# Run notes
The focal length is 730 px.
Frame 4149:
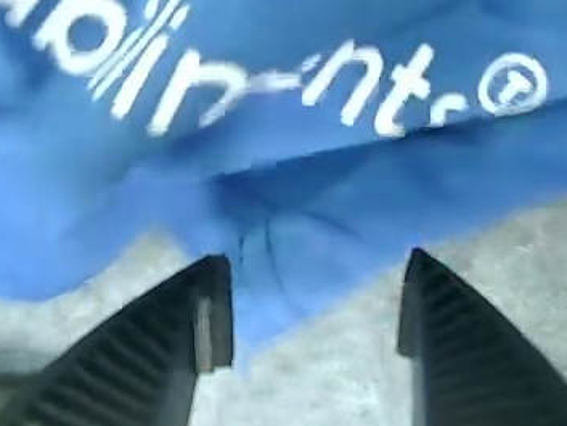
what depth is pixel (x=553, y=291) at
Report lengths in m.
0.187

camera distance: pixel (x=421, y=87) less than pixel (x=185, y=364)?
Nope

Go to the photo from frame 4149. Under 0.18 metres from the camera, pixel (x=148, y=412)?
Yep

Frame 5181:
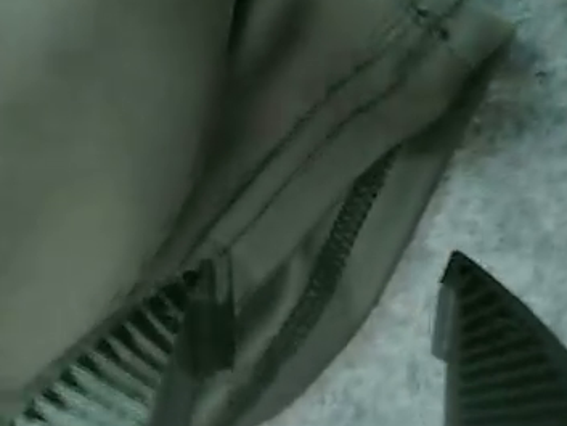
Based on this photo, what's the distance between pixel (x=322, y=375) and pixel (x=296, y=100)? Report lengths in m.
0.065

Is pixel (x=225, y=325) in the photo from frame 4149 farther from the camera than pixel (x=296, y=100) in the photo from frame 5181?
Nope

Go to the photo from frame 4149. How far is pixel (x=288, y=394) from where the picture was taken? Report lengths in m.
0.200

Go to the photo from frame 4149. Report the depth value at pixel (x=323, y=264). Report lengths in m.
0.169

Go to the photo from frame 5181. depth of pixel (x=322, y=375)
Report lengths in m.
0.175

